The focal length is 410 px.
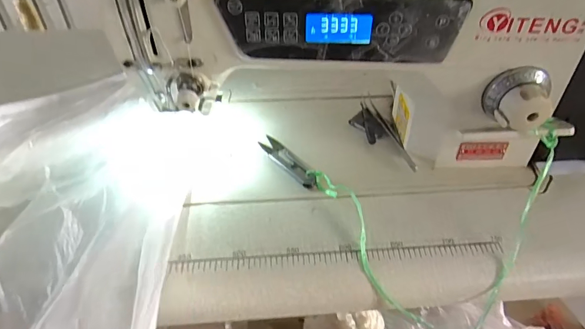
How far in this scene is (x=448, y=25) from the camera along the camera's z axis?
1.106 feet

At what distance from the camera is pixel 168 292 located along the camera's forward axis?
372 mm

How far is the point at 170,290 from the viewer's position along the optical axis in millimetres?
373

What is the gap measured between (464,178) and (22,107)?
21.24 inches

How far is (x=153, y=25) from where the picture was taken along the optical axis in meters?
0.348

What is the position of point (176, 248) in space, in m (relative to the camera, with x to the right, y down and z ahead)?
(-0.107, 0.077, 0.400)

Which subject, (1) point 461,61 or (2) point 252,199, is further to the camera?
(2) point 252,199

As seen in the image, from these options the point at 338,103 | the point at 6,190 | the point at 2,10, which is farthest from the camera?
the point at 2,10

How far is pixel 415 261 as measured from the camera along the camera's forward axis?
388 mm

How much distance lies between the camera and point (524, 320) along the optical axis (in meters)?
0.980

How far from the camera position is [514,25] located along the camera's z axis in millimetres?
339

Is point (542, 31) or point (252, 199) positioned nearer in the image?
point (542, 31)

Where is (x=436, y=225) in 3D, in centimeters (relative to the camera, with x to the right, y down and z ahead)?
(14.3, 5.9, 40.5)

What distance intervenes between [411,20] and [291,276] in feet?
0.809

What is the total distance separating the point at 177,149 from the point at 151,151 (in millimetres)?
28

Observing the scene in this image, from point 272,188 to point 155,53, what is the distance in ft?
0.589

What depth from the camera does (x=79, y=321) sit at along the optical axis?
33.6cm

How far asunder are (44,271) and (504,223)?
0.426 metres

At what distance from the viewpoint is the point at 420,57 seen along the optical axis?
1.174 ft

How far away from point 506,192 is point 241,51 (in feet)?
1.000

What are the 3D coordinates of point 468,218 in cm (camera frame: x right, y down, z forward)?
(17.8, 5.4, 40.9)

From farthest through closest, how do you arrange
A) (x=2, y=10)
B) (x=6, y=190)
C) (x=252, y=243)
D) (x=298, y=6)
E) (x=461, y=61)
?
(x=2, y=10) > (x=6, y=190) > (x=252, y=243) > (x=461, y=61) > (x=298, y=6)

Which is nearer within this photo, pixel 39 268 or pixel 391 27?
pixel 391 27
